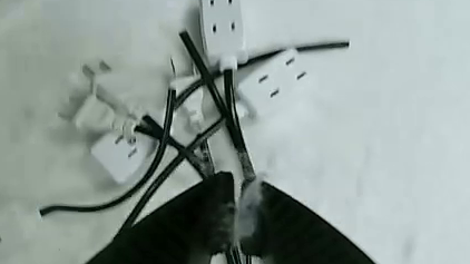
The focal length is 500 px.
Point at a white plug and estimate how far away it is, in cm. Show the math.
Position in the image: (219, 3)
Edge pixels: (202, 30), (242, 24)
Size in the image = sqrt((242 - 202)**2 + (30 - 24)**2) = 40 px
True size ~ 2.8 cm
Distance from the camera = focal length * true size / size in the image = 500 * 2.8 / 40 = 35.0 cm
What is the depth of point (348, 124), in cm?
34.2
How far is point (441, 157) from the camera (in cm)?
33.7
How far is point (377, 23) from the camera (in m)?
0.360
